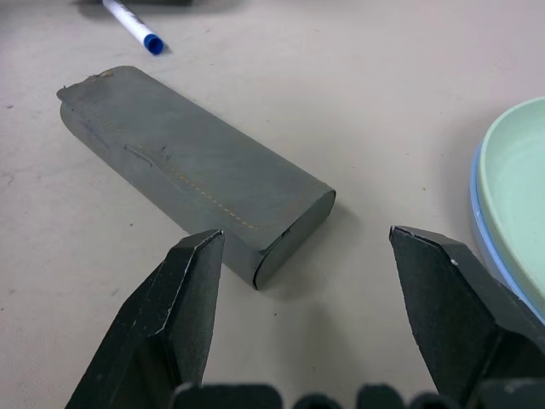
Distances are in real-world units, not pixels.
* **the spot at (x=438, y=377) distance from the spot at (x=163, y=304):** 58mm
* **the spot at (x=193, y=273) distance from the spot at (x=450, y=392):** 57mm
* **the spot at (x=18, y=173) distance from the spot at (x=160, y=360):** 119mm
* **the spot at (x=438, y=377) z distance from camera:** 70mm
